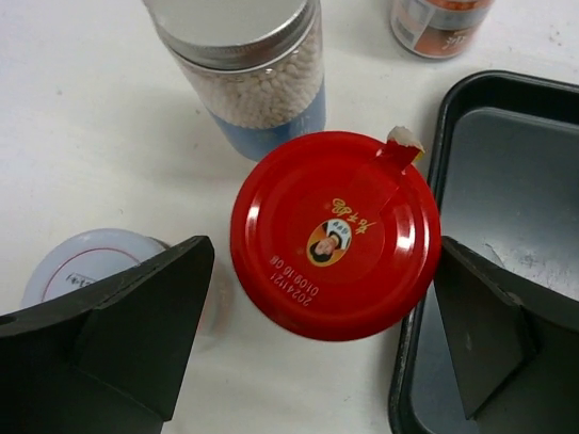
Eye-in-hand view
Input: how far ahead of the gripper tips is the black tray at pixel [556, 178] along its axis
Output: 10.2cm forward.
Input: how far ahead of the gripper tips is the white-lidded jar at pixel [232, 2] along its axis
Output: 4.9cm forward.
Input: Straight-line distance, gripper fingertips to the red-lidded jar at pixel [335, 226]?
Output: My estimate: 2.4cm.
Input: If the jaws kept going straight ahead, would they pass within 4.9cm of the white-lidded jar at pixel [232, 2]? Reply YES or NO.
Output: NO
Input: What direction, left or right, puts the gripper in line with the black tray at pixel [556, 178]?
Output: right
